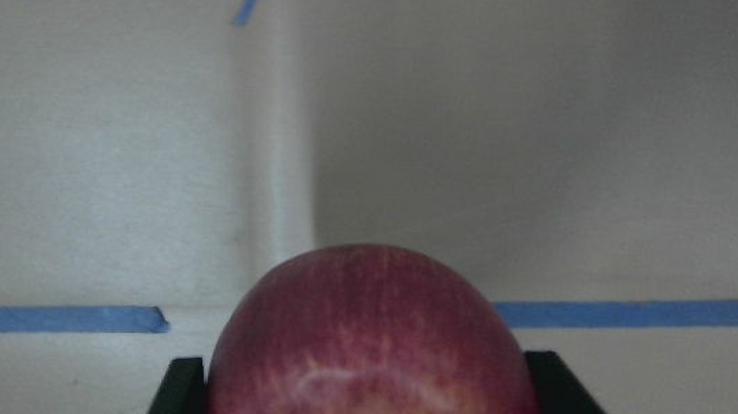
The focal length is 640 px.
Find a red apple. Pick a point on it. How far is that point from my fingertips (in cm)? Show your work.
Where the fingertips would meet: at (361, 378), depth ~ 16.0 cm
Red apple: at (361, 362), depth ~ 13.1 cm
Forward = object depth - fingertip depth = 13.1 - 16.0 = -2.9 cm
Right of the fingertips ~ -0.2 cm
Down from the fingertips ~ -1.4 cm
Distance = sqrt(forward**2 + right**2 + down**2) = sqrt((-2.9)**2 + (-0.2)**2 + (-1.4)**2) = 3.2 cm
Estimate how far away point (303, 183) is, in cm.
21.0
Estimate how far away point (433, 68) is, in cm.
20.0
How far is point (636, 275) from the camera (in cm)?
21.2
